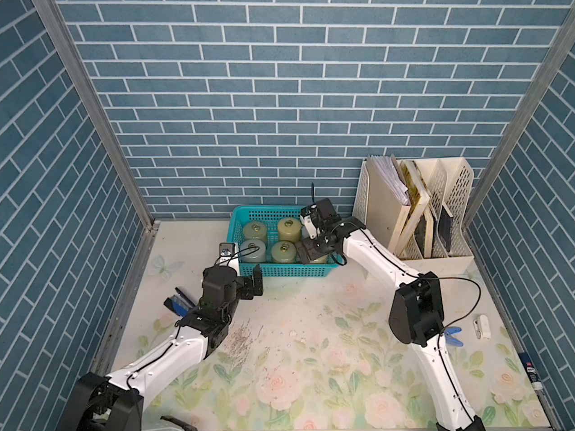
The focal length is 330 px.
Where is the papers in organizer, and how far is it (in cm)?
(387, 167), 96.3 cm
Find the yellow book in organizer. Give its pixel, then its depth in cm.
(414, 196), 94.4 cm
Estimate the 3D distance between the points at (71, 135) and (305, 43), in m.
0.639
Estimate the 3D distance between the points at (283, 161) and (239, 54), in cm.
33.7
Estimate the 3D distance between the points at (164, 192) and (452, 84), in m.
0.959
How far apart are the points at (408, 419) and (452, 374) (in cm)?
23.1
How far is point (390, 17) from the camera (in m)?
0.777
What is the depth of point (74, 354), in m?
0.861
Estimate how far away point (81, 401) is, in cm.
43.0
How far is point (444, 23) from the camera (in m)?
0.789
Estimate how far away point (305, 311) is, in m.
1.004
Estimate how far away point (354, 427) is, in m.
0.802
